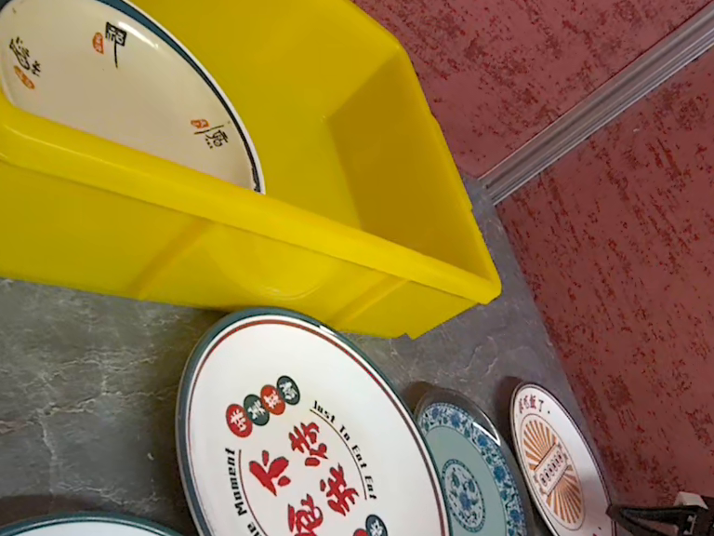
[request] Of point [302, 133] and point [176, 152], which is a longer way from the camera?
[reply] I'd go with point [302, 133].
[request] Give me the range from the camera to point [430, 239]. [millimeters] A rough figure will do.
[reply] About 508 millimetres from the camera.
[request] Looking at this photo, what's the depth of point [681, 380] in millimeters? A rough figure will do.
[reply] Around 772 millimetres.
[request] How far away does point [641, 6] sit from the point where this was shot in millimeters? A rough figure will do.
[reply] Approximately 764 millimetres.
[request] what depth is point [205, 474] at
[millimeters] A rough figure will do.
[reply] 298 millimetres.
[request] how far apart point [695, 46] and point [302, 133]
[millimeters] A rough figure will do.
[reply] Best guess: 568 millimetres.
